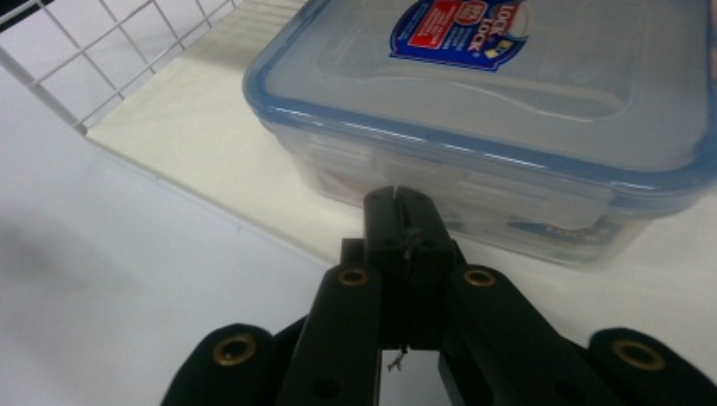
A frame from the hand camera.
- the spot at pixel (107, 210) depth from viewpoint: 18.2 cm
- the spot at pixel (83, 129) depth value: 20.0 cm
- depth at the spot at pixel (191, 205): 17.4 cm
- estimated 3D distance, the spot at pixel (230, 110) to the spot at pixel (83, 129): 8.6 cm
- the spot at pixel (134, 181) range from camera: 19.1 cm
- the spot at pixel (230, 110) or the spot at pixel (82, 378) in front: the spot at pixel (82, 378)
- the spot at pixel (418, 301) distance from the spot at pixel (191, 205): 13.7 cm
